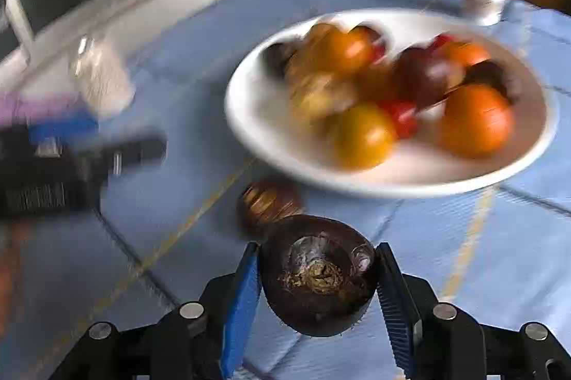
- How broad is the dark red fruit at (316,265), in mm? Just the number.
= 44
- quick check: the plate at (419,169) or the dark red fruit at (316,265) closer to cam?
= dark red fruit
